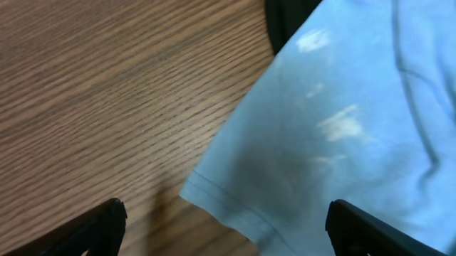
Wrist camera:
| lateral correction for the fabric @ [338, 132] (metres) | 0.06 right |
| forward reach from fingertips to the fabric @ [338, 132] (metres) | 0.05 |
